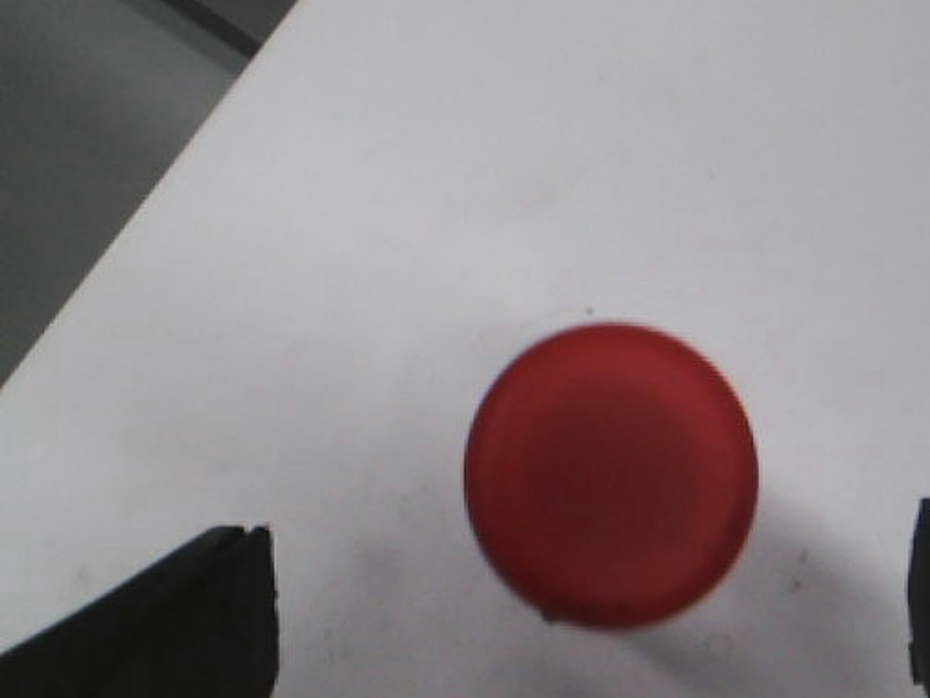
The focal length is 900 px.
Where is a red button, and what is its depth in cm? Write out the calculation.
Position in the image: (612, 459)
Edge pixels: (610, 325), (610, 627)
Size in pixels = 627 - 325 = 302 px
Physical size ≈ 3.9 cm
Distance = focal length * physical size / size in pixels = 900 * 3.9 / 302 = 11.6 cm
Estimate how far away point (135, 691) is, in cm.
7.3
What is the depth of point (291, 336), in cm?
19.0
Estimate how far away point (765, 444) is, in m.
0.20
